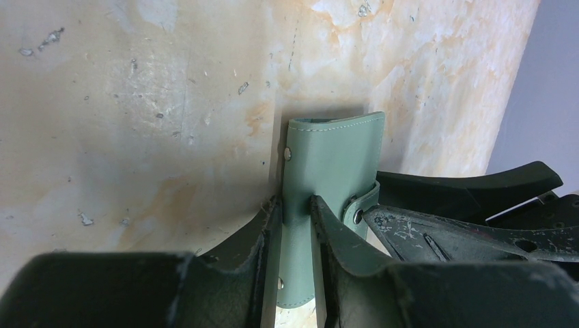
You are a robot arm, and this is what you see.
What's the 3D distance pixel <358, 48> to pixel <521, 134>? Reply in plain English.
They're about 505 mm apart.
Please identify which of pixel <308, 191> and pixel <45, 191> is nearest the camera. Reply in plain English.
The closer one is pixel <45, 191>.
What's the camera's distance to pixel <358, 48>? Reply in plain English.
The camera is 164 mm from pixel <358, 48>.
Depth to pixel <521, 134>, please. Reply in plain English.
513 mm from the camera.
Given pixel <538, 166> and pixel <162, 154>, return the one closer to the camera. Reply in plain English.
Pixel <162, 154> is in front.
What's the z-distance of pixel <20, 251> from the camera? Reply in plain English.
Pixel <20, 251> sits about 83 mm away.
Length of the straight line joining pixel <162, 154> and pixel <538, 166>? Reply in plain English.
233 mm
